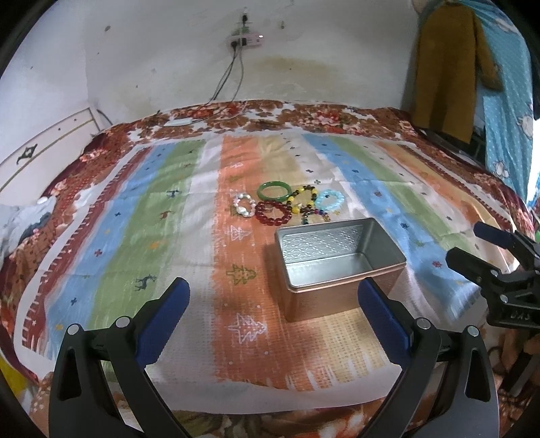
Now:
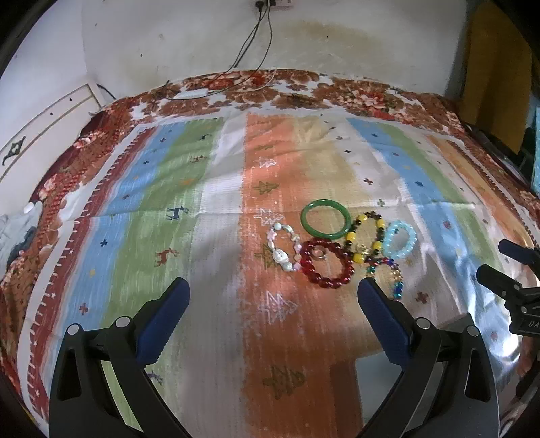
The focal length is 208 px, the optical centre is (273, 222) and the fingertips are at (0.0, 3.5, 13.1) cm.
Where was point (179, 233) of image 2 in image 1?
[176, 203]
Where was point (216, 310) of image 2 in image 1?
[198, 235]
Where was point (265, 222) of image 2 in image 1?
[233, 195]
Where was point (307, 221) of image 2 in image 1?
[261, 193]
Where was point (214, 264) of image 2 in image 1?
[198, 215]
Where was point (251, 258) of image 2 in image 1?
[222, 211]
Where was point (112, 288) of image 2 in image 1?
[124, 237]
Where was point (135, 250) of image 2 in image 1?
[144, 214]
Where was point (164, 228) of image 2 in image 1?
[165, 201]
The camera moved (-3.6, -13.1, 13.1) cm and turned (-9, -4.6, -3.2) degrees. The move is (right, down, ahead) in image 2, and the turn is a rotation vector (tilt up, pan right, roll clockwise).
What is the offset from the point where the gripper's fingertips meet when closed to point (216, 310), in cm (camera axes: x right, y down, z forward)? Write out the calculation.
Match in image 1: (198, 235)
Lens distortion: too large to triangulate
Estimated depth ≈ 20.3 cm
Right of the camera ≈ -6.1 cm
Down from the camera ≈ 9.5 cm
From the fingertips = (right, down, depth) - fingertips = (-6.1, 9.5, 20.3) - (0.0, 3.5, 13.1) = (-6.1, 6.0, 7.2) cm
If I closed now, would that point be between the fingertips? no
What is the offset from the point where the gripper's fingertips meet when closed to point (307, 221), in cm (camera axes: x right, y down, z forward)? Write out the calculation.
Match in image 1: (261, 193)
Lens distortion: small
Corrected for the turn = (261, 193) rotated by (9, 4.6, 3.2) degrees = (280, 159)
Disparity in y = 159 - 221 = -62 px
Pixels from centre = 159 - 222 = -63 px
Depth = (focal length * move down - pixels from centre * move ahead) / disparity = (208 * (-13.1) - (-63) * 13.1) / (-62) = (-2724.8 - (-825.3)) / (-62) = -1899.5 / (-62) = 30.6 cm
Right of the camera = (x - centre x) * depth / focal length = (307 - 273) * 30.6 / 208 = 5.0 cm
Down from the camera = (y - centre y) * depth / focal length = (221 - 222) * 30.6 / 208 = -0.1 cm
From the fingertips = (right, down, depth) - fingertips = (5.0, -0.1, 30.6) - (0.0, 3.5, 13.1) = (5.0, -3.6, 17.5) cm
If I closed now, would that point be between the fingertips? no
